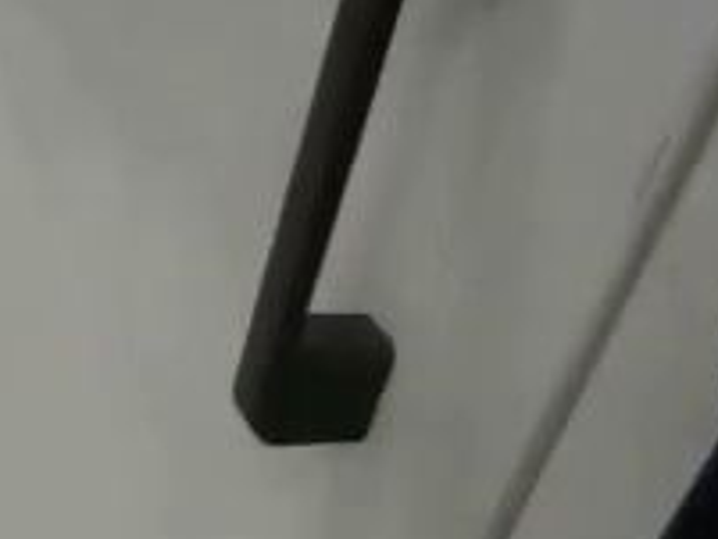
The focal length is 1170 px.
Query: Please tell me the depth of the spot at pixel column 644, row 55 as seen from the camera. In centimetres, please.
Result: 13.5 centimetres.
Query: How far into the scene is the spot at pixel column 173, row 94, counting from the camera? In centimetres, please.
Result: 25.8 centimetres.
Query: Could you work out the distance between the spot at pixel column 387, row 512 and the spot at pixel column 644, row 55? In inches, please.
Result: 3.2 inches.
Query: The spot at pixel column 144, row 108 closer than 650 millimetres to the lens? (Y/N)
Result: Y.
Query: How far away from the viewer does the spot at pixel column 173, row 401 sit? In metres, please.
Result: 0.263 metres.
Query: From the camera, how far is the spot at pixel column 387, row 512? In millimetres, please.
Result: 182 millimetres.
